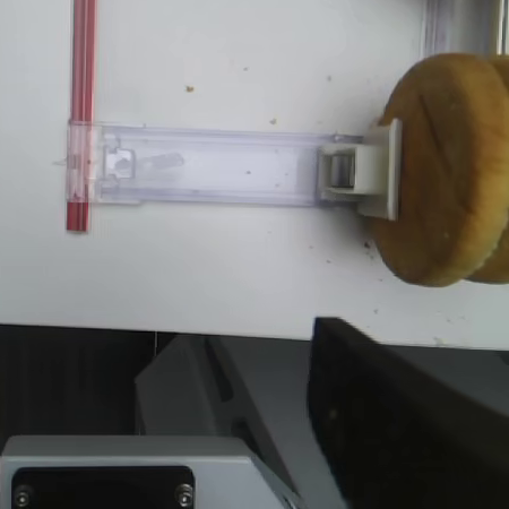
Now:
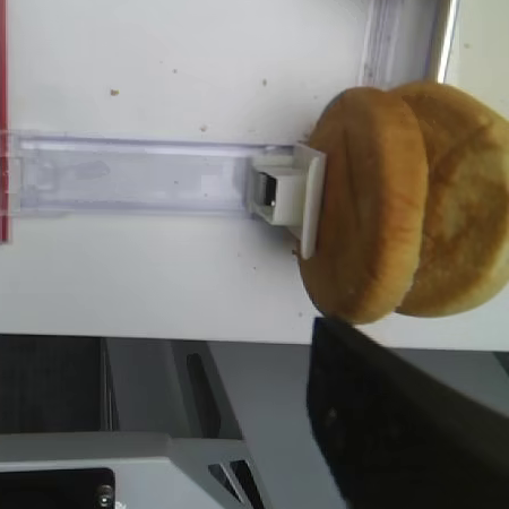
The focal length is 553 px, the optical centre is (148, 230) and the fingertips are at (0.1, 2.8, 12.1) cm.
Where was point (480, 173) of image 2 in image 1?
out of view
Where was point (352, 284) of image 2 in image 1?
[445, 229]
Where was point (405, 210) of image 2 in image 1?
[496, 142]
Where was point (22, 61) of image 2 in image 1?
[107, 59]
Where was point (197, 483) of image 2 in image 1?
[269, 486]
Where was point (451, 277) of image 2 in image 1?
out of view
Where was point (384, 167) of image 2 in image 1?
[470, 105]
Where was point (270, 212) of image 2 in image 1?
[350, 185]
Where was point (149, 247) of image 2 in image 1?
[223, 237]
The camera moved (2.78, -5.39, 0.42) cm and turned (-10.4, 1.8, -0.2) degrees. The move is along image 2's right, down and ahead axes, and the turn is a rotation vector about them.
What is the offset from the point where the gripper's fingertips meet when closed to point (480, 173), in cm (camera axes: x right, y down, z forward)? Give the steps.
In image 1: out of view, so can't triangulate
Estimated depth ≈ 18.5 cm
Right of the camera = (x − centre x) × depth / focal length = (480 − 148) × 18.5 / 553 = 11.1 cm
Down from the camera = (y − centre y) × depth / focal length = (173 − 230) × 18.5 / 553 = -1.9 cm
From the fingertips = (right, down, depth) − fingertips = (11.1, -1.9, 18.5) − (0.1, 2.8, 12.1) = (11.0, -4.7, 6.4) cm
If I closed now, would that point be between the fingertips? no
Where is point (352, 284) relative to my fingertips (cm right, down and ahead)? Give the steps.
In image 1: (445, 229)
Lens distortion: small
Without the rotation = (445, 229) rotated by (10.4, -1.8, 0.2) degrees = (428, 129)
Parallax in y = 129 − 284 = -155 px
Pixels from centre = 129 − 230 = -101 px
Depth = (focal length × move down − pixels from centre × move ahead) / parallax = (553 × (-5.39) − (-101) × 0.42) / (-155) = (-2980.67 − (-42.42)) / (-155) = -2938.25 / (-155) = 19.0 cm
Right of the camera = (x − centre x) × depth / focal length = (352 − 148) × 19.0 / 553 = 7.0 cm
Down from the camera = (y − centre y) × depth / focal length = (284 − 230) × 19.0 / 553 = 1.9 cm
From the fingertips = (right, down, depth) − fingertips = (7.0, 1.9, 19.0) − (0.1, 2.8, 12.1) = (6.9, -0.9, 6.9) cm
If I closed now, would that point be between the fingertips? no
